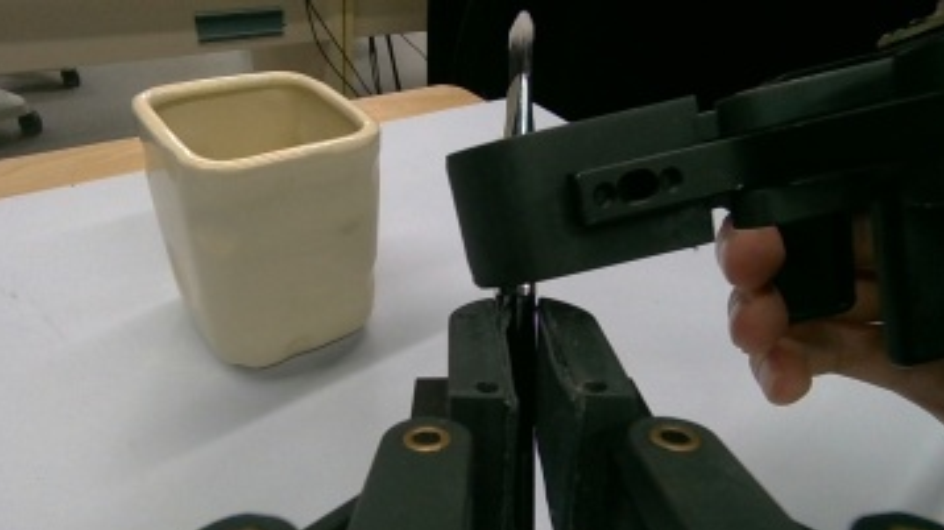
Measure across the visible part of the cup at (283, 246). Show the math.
Real size ≈ 12.8 cm
Opposite edges: (246, 75), (306, 351)
Size in pixels = √((306 - 246)² + (351 - 75)²) = 282 px
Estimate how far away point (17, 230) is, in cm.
32.5
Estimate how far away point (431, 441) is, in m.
0.070
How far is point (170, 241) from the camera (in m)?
0.250
